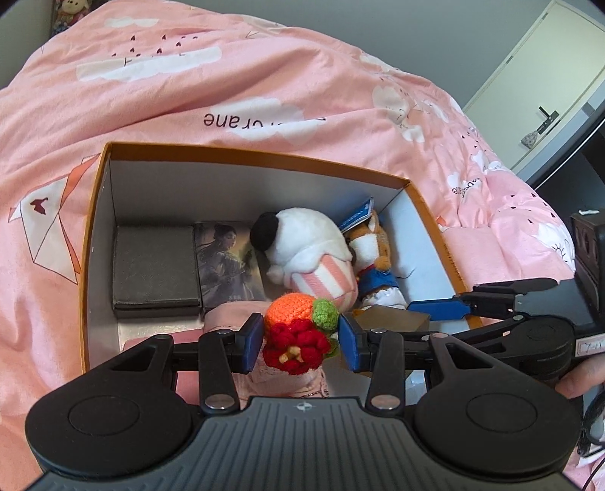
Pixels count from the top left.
### How far back from the lens is pixel (379, 20)? Use metres.
1.381 m

### Check: pixel (268, 229) nearer than 0.1 m to camera? Answer yes or no.
no

### Is the distance from the camera to pixel (320, 384) smaller than the distance from the camera to pixel (481, 362)? Answer yes or no.
no

